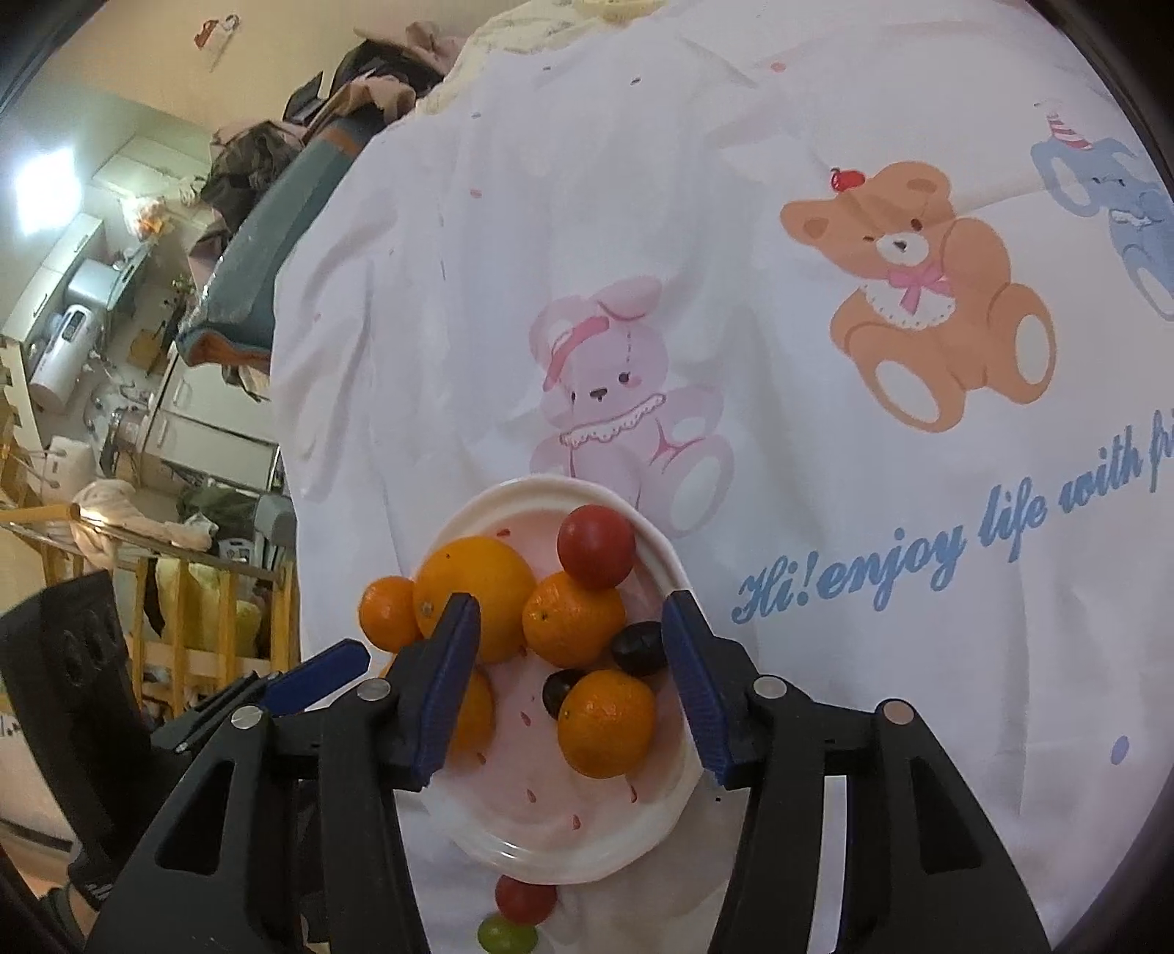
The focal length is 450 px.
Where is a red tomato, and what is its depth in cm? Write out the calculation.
Location: (596, 541)
Endpoints: (596, 505), (596, 588)
Apparent size = 588 - 505 = 83 px
Actual size ~ 3.3 cm
Depth = focal length * actual size / apparent size = 450 * 3.3 / 83 = 17.9 cm
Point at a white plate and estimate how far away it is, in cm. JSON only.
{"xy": [519, 809], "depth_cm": 18.9}
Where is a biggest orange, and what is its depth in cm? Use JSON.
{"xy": [483, 568], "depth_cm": 20.1}
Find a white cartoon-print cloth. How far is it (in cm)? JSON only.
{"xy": [829, 282], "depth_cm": 15.1}
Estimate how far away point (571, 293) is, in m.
0.252
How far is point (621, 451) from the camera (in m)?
0.208
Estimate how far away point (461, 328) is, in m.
0.276
